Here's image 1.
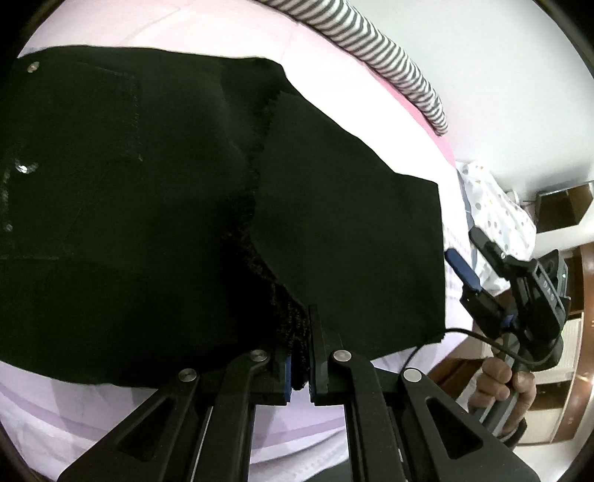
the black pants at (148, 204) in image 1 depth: 98 mm
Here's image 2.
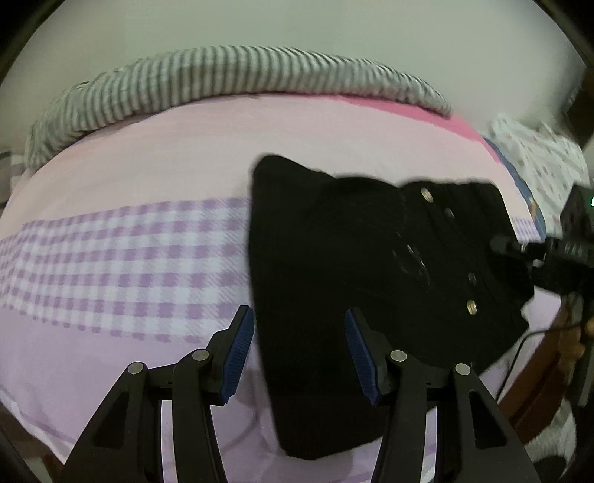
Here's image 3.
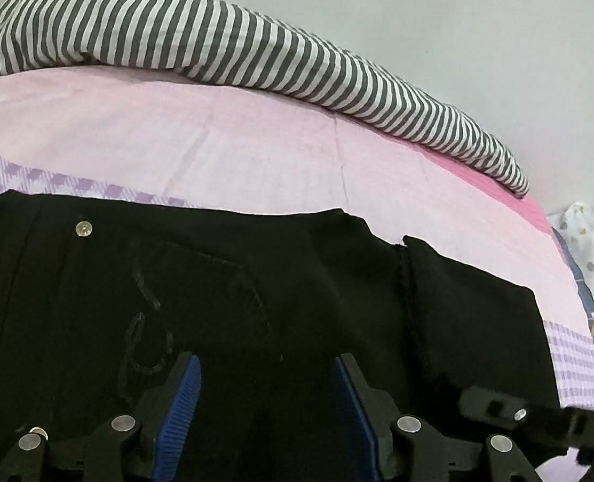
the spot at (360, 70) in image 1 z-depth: 299 mm
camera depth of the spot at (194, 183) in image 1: 114 mm
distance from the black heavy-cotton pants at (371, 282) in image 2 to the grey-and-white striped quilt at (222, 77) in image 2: 365 mm
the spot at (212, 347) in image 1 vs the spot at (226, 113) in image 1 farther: The spot at (226, 113) in image 1
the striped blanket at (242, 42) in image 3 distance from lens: 329 mm
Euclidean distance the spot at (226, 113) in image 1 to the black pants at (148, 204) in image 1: 81 mm
